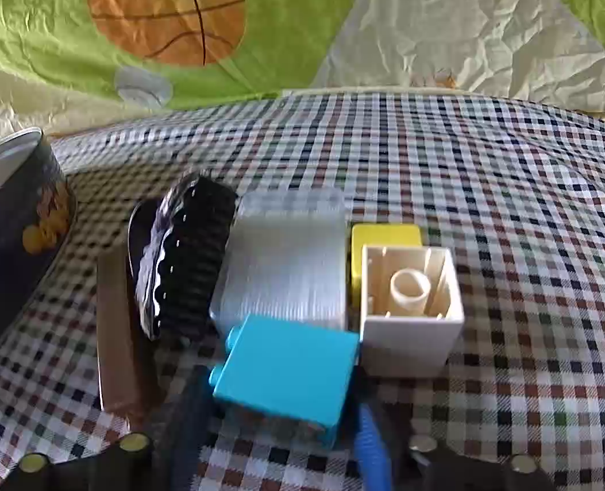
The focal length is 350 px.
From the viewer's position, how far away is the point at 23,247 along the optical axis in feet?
0.552

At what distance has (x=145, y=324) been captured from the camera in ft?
0.417

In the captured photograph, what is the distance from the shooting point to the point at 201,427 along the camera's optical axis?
0.088 m

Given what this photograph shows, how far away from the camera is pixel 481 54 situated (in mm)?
276

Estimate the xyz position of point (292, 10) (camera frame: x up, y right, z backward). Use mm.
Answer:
(216, -4, -272)

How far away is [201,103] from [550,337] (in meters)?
0.376

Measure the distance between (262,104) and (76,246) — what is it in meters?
0.222

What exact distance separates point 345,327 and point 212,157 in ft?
0.645

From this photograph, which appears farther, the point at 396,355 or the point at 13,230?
the point at 13,230

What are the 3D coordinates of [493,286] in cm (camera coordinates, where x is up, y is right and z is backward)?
(-1.8, 9.3, -15.3)

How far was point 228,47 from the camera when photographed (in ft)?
0.992

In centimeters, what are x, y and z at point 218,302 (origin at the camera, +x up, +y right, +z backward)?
(-2.3, -3.3, -13.6)

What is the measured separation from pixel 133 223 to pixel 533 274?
203 millimetres

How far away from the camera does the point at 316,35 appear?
0.958ft

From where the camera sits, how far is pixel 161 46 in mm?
296

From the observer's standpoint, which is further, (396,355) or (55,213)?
(55,213)

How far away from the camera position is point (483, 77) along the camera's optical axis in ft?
0.962

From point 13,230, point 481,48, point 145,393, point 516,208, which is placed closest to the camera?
point 145,393

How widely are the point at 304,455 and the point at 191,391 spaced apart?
48 mm

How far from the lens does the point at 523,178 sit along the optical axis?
0.216m

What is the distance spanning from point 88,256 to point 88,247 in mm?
11

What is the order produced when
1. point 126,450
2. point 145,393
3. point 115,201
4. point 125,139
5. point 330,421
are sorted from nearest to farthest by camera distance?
1. point 126,450
2. point 330,421
3. point 145,393
4. point 115,201
5. point 125,139

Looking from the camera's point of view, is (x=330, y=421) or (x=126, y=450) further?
(x=330, y=421)
